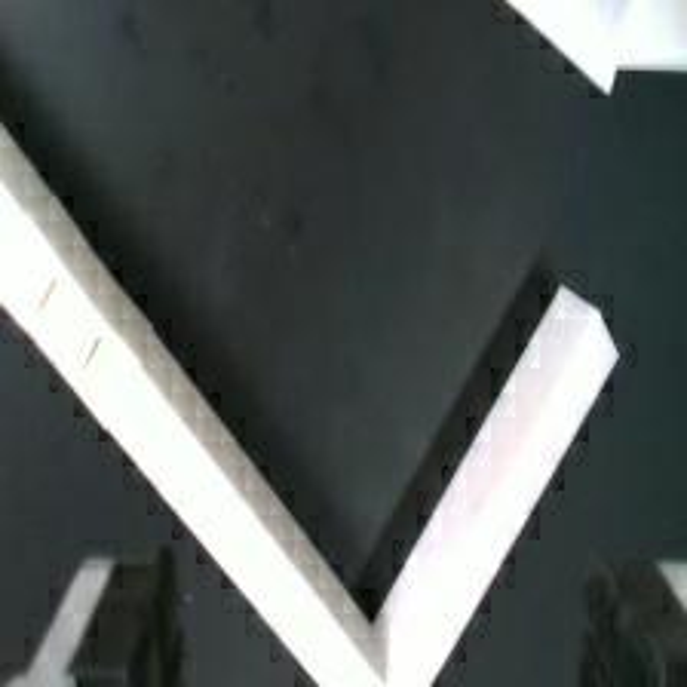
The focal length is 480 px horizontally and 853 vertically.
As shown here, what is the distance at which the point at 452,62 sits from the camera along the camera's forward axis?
0.770 ft

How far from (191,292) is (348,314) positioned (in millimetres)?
75

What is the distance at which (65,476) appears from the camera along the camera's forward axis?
22.5 cm

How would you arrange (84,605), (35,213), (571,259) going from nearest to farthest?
(84,605), (35,213), (571,259)

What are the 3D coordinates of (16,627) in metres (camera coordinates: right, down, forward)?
(-0.159, 0.078, 0.231)

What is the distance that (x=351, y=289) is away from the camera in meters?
0.242

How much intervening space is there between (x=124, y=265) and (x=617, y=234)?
25.7 centimetres

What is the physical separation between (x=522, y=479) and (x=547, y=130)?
0.102 meters

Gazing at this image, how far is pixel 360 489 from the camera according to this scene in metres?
0.261

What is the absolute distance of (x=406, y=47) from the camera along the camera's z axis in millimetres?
229

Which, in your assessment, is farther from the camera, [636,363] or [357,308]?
[636,363]

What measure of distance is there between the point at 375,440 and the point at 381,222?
6.6 centimetres

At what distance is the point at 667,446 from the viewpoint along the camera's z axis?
30.5 centimetres

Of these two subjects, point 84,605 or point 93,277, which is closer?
point 84,605

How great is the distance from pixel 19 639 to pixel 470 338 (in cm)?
24.0

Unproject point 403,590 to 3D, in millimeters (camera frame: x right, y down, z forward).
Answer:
(31, 80, 271)

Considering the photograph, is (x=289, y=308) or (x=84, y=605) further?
(x=289, y=308)

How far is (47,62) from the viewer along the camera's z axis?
0.198 meters

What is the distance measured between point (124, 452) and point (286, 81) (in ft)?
0.406

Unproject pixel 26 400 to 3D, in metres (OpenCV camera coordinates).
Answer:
(-0.143, 0.016, 0.216)

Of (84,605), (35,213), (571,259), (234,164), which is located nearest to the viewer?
(84,605)

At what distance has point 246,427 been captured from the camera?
24.1cm

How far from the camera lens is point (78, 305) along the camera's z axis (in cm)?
18.7
